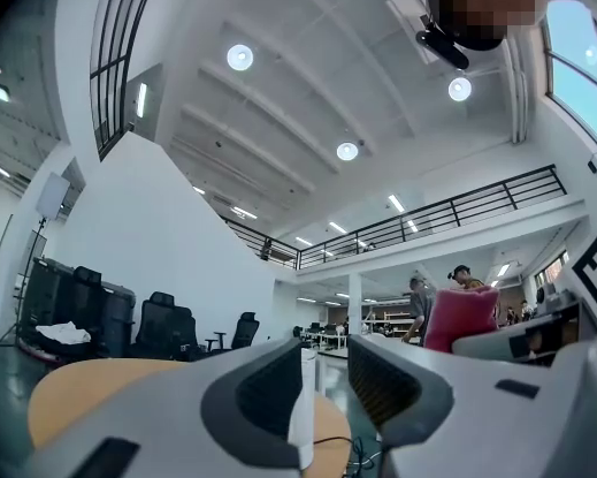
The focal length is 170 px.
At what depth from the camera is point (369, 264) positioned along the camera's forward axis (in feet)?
13.063

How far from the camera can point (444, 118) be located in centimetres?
340.5

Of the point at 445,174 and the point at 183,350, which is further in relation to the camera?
the point at 445,174

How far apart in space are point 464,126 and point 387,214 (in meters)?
4.380

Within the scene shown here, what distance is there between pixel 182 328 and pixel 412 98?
276.01 inches

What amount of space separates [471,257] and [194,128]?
8.726 metres

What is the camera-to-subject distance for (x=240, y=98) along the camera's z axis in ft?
14.408

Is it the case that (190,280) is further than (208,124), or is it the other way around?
(208,124)

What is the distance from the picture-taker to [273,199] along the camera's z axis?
7.847m

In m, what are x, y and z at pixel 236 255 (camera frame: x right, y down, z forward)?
(-1.230, 0.307, 3.385)

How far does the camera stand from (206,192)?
7.356 metres

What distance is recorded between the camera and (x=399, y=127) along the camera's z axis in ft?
14.105

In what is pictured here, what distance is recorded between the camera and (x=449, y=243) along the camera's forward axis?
8.801 ft

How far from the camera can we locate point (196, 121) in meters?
4.900

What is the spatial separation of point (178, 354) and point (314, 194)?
267.43 inches

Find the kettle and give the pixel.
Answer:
(304, 416)

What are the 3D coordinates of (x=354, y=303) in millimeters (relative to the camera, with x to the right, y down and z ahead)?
(1351, 1576, 3897)
